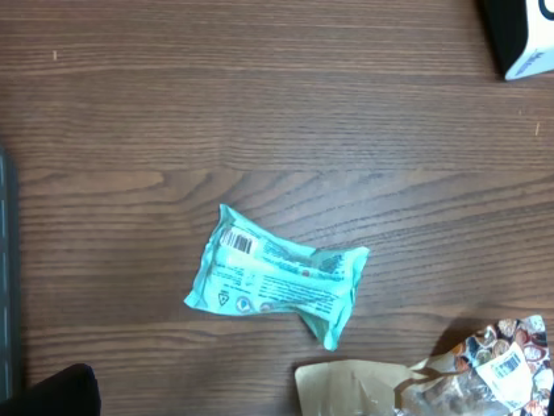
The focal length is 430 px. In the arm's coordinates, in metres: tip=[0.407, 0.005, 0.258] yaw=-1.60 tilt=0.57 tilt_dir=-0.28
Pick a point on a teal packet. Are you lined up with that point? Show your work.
Teal packet: pixel (265, 274)
Going straight down, the gripper lands at: (266, 311)
Gap right in the picture ≈ -0.002 m
Gap up in the picture ≈ 0.028 m
Picture right, in the arm's axes = (cos(yaw), sin(yaw)) = (cos(-1.60), sin(-1.60)) = (-0.029, -1.000)
Picture up, in the arm's axes = (-sin(yaw), cos(yaw)) = (1.000, -0.029)
Move = gap right · picture right + gap up · picture up = -0.002 · (-0.029, -1.000) + 0.028 · (1.000, -0.029) = (0.028, 0.001) m
New position = tip + move = (0.407, 0.005) + (0.028, 0.001) = (0.435, 0.006) m
Distance to move = √(0.028² + 0.001²) = 0.028 m
Lined up (within 0.02 m)? 0.028 ≥ 0.02, so no
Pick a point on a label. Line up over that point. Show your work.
Label: pixel (504, 373)
Going straight down, the gripper lands at: (266, 311)
Gap right in the picture ≈ 0.174 m
Gap up in the picture ≈ -0.043 m
Picture right, in the arm's axes = (cos(yaw), sin(yaw)) = (cos(-1.60), sin(-1.60)) = (-0.029, -1.000)
Picture up, in the arm's axes = (-sin(yaw), cos(yaw)) = (1.000, -0.029)
Move = gap right · picture right + gap up · picture up = 0.174 · (-0.029, -1.000) + (-0.043) · (1.000, -0.029) = (-0.048, -0.173) m
New position = tip + move = (0.407, 0.005) + (-0.048, -0.173) = (0.359, -0.168) m
Distance to move = √((-0.048)² + (-0.173)²) = 0.180 m
Lined up to begin with (within 0.02 m)? 0.180 ≥ 0.02, so no
